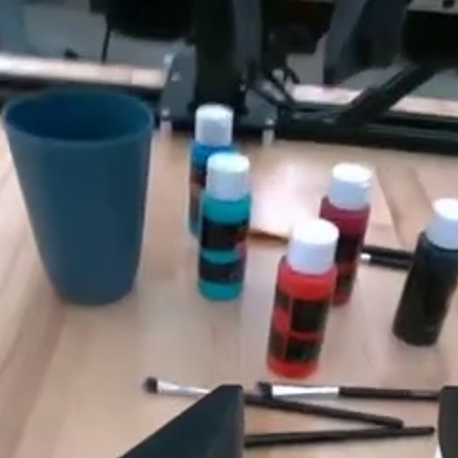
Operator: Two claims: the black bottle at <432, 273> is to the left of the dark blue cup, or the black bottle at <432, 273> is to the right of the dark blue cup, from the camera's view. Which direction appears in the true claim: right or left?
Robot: right
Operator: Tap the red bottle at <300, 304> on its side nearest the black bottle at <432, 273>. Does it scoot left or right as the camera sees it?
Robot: left
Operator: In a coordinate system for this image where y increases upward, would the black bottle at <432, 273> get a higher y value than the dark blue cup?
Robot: no
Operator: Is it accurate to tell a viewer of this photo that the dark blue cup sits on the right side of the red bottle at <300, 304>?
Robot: no
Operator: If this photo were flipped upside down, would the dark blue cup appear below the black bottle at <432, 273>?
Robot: yes
